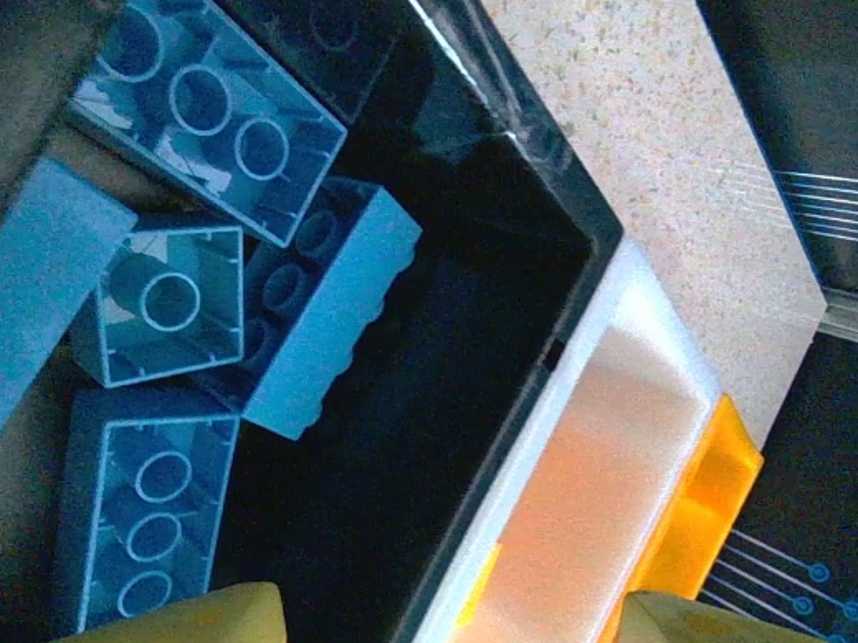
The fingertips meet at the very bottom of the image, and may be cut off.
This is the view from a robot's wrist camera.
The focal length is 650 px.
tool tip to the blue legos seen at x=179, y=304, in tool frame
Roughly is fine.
Left: 6 centimetres, up: 3 centimetres, forward: 6 centimetres
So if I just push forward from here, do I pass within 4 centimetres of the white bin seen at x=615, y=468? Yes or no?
No
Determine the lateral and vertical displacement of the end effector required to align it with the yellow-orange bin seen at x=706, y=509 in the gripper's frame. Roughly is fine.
Right: 13 centimetres, down: 14 centimetres
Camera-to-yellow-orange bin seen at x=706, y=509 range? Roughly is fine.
About 33 centimetres
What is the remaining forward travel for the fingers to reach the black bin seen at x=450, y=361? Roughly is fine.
About 7 centimetres
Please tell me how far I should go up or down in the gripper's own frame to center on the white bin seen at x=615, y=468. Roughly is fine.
Down: 6 centimetres
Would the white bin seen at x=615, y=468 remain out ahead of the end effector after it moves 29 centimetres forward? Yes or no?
No
